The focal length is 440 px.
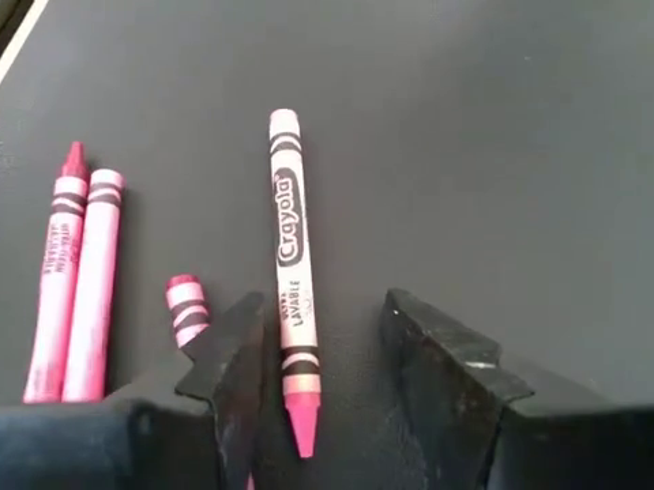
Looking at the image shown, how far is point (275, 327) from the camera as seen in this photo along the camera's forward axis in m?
0.11

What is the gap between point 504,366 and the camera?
2.93 inches

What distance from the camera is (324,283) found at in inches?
4.67

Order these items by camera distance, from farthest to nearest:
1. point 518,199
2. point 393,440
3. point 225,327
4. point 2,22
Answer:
point 2,22 → point 518,199 → point 393,440 → point 225,327

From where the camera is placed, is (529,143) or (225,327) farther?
(529,143)

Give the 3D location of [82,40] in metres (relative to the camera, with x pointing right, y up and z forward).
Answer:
(-0.088, 0.074, 0.151)

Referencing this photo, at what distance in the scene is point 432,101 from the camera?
14.5 cm

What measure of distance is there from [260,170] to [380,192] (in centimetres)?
3.6

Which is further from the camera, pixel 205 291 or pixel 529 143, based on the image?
pixel 529 143

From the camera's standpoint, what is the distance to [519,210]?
0.13 m

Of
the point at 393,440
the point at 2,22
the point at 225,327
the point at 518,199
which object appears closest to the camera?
the point at 225,327

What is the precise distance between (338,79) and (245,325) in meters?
0.10

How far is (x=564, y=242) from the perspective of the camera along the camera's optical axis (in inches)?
5.02

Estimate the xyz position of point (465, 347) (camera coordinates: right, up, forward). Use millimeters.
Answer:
(24, -18, 81)

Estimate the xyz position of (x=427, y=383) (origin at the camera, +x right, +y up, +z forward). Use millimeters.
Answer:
(19, -27, 89)

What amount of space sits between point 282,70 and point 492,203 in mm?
80

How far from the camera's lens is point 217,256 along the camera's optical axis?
12.0cm

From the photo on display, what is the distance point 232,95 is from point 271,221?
4.8 centimetres

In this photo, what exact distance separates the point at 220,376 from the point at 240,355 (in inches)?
0.41

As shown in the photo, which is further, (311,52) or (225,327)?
(311,52)

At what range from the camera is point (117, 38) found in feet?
0.50

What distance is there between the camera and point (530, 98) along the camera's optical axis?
0.485ft

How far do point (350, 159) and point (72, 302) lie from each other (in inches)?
3.41
